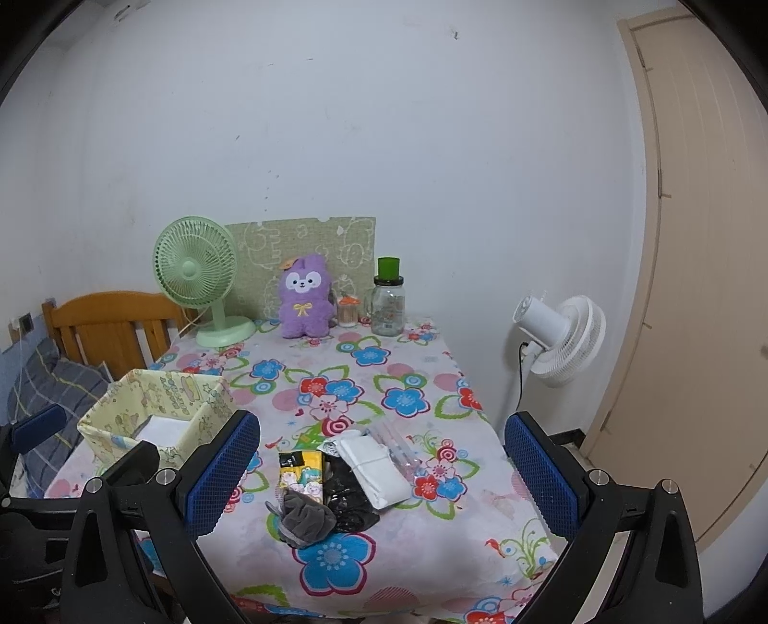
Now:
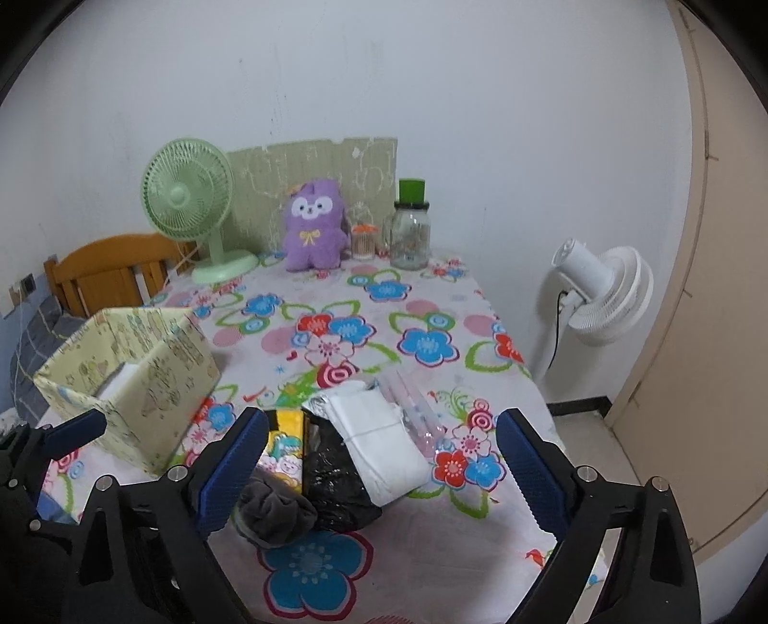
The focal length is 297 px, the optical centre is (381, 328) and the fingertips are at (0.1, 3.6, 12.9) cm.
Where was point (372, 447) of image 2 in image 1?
[371, 472]
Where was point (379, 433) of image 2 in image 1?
[375, 463]
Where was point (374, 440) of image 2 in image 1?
[372, 467]
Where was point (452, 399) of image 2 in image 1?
[425, 440]
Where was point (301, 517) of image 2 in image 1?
[327, 519]
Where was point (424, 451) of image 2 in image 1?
[406, 476]
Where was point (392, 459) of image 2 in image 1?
[385, 479]
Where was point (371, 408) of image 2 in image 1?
[368, 447]
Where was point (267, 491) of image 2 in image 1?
[303, 503]
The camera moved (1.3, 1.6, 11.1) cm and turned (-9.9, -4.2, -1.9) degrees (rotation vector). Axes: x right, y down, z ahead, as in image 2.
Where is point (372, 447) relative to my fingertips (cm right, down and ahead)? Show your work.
Same point in image 1: (371, 472)
Lens distortion: too large to triangulate
Estimated depth ≈ 19.1 cm
Right of the camera ≈ -0.6 cm
Down from the camera ≈ 8.1 cm
From the fingertips = (right, down, depth) − fingertips = (-0.6, 8.1, 19.1) − (0.1, 3.6, 12.9) = (-0.7, 4.5, 6.2) cm
Between the fingers? no
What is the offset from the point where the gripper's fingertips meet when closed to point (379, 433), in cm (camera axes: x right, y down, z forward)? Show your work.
Same point in image 1: (375, 463)
Lens distortion: too large to triangulate
Estimated depth ≈ 20.6 cm
Right of the camera ≈ -0.1 cm
Down from the camera ≈ 7.6 cm
From the fingertips = (right, down, depth) − fingertips = (-0.1, 7.6, 20.6) − (0.1, 3.6, 12.9) = (-0.2, 4.0, 7.7) cm
Between the fingers? no
